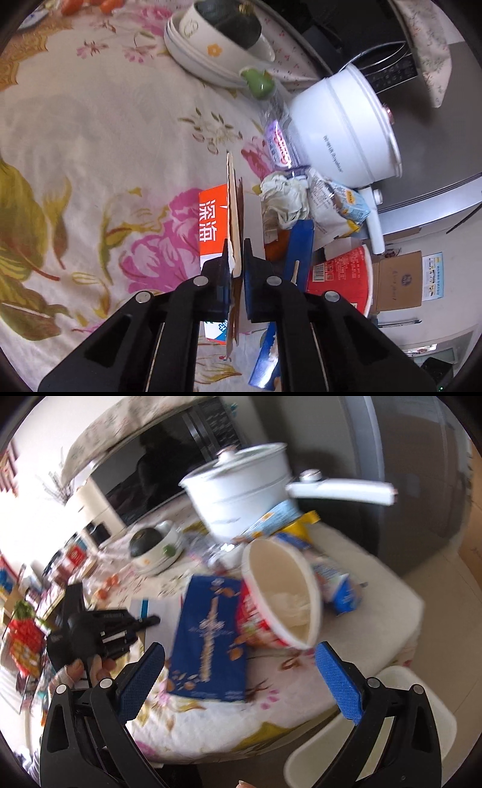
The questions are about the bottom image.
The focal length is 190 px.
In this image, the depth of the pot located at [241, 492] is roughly 11.3 in.
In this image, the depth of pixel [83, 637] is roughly 6.0 in.
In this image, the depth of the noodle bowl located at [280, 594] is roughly 6.5 in.
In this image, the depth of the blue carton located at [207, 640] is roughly 8.5 in.
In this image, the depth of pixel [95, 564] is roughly 17.3 in.
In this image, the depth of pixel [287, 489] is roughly 12.2 in.
